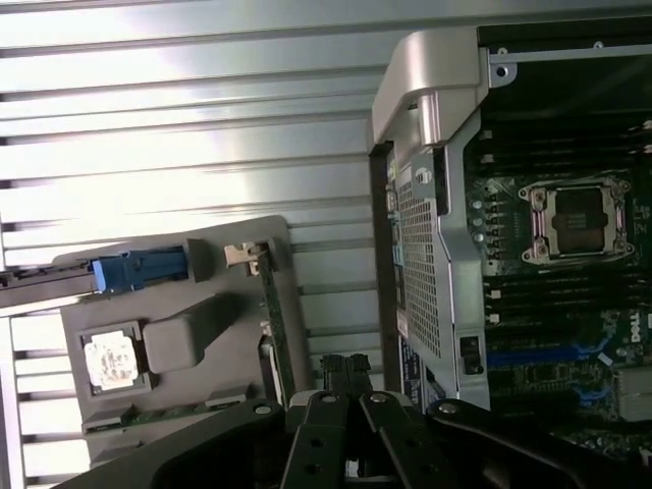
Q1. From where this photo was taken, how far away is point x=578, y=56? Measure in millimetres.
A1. approximately 206 millimetres

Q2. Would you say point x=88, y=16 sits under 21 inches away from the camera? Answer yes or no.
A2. yes

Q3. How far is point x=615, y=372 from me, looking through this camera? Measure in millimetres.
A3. approximately 358 millimetres

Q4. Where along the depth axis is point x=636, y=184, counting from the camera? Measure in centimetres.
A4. approximately 35.6 centimetres

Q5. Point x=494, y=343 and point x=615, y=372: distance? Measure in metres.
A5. approximately 0.115 metres

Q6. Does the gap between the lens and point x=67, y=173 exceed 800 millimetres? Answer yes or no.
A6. no

